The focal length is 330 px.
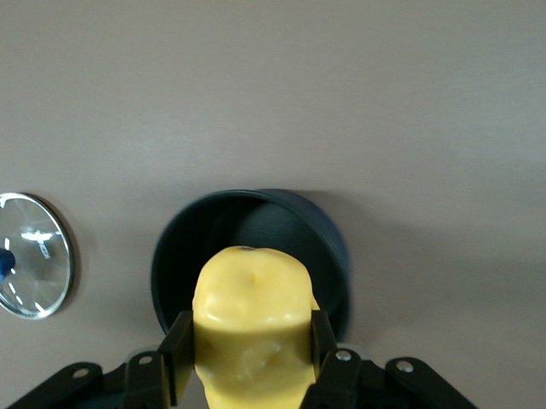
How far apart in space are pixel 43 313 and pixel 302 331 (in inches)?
17.30

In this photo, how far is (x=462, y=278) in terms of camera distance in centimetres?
29.5

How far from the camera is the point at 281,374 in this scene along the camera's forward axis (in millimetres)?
142

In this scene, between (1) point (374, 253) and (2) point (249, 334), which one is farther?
(1) point (374, 253)

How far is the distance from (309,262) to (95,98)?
311 mm

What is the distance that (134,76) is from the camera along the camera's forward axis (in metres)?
0.367

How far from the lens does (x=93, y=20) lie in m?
0.372

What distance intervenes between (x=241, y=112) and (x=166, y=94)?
91mm

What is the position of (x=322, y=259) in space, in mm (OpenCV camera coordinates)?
(46, 53, 325)

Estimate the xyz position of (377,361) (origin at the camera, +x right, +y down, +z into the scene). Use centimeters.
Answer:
(10.2, 15.5, 32.5)

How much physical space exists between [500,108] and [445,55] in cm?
6.3

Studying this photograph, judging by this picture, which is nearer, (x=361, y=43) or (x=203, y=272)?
(x=203, y=272)

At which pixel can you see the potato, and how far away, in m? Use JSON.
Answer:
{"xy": [252, 328], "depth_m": 0.138}

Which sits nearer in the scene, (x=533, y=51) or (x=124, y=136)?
(x=533, y=51)

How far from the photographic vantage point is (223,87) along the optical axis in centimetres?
33.9

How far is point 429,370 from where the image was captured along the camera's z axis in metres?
0.105

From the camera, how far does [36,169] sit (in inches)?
16.72

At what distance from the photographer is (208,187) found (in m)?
0.357
